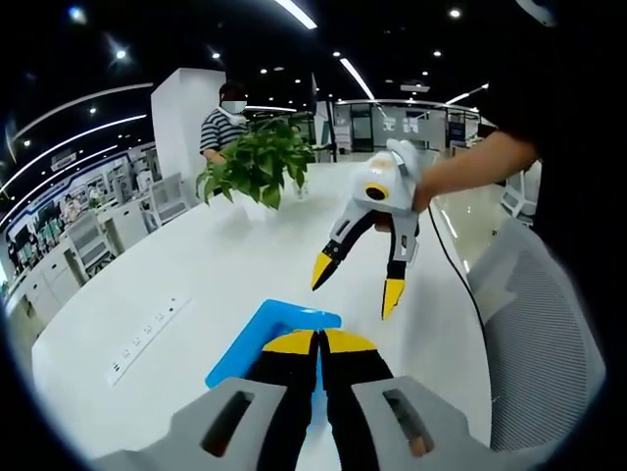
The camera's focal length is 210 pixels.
Which sits in front relative to the camera, the plant at [260, 162] or the blue container at [250, 343]?
Answer: The blue container sits closer.
Tell me the depth offset from pixel [440, 357] to pixel [363, 329].
Answer: 3.0 inches more distance.
Let me know how far beyond pixel [337, 349] pixel [293, 321] sits along the viewing direction.
Answer: Pixel [293, 321] is farther by 8.6 inches.
Do you think pixel [439, 108] or pixel [388, 155] is closer to the camera?
Answer: That's pixel [388, 155].
How far from the blue container at [250, 343] is the plant at [260, 162]?
Answer: About 18.5 inches.
How much distance separates the camera from pixel [406, 160]?
Answer: 7.9 inches.
